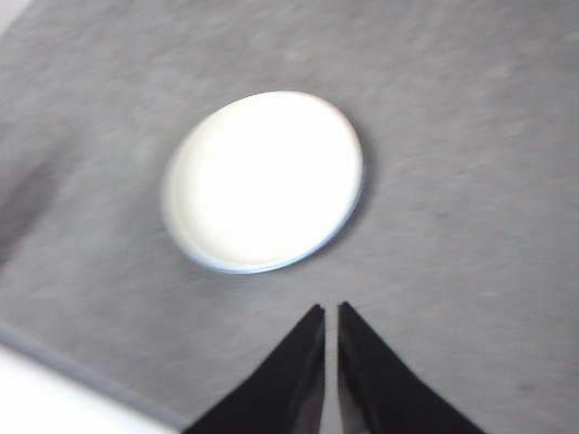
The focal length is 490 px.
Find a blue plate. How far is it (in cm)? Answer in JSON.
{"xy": [233, 267], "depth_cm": 47.0}
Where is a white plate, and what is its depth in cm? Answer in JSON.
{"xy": [263, 179], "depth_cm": 52.7}
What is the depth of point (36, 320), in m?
0.510
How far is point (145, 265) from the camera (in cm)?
51.8
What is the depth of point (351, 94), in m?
0.573
